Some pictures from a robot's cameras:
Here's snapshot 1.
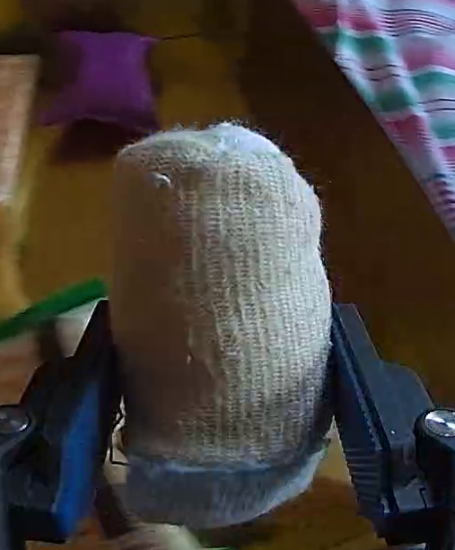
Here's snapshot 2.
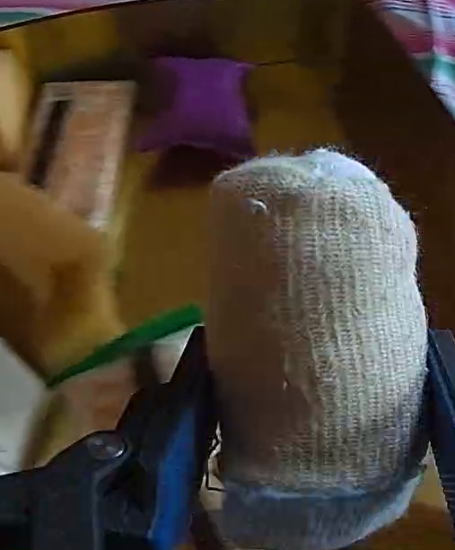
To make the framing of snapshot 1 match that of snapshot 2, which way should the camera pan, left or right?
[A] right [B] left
B
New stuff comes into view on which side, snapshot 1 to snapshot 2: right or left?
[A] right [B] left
B
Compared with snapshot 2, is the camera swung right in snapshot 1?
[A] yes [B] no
A
